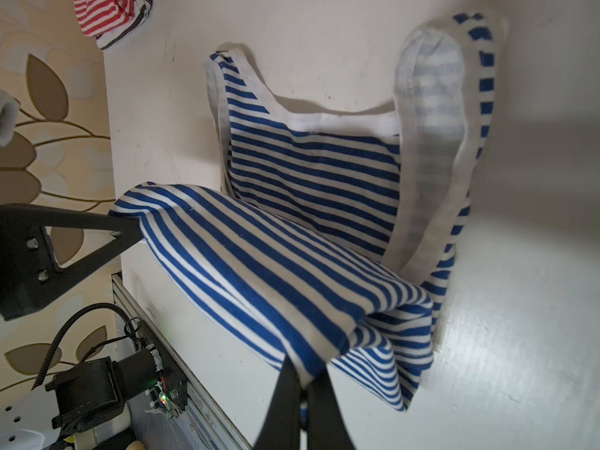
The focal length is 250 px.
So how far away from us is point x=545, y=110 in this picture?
10.8 cm
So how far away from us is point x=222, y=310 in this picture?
11.6 cm
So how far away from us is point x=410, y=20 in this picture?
13.6 cm
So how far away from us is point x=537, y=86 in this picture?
10.9 cm
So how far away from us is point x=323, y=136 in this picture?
18.0 cm
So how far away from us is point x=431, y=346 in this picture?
14.8 cm
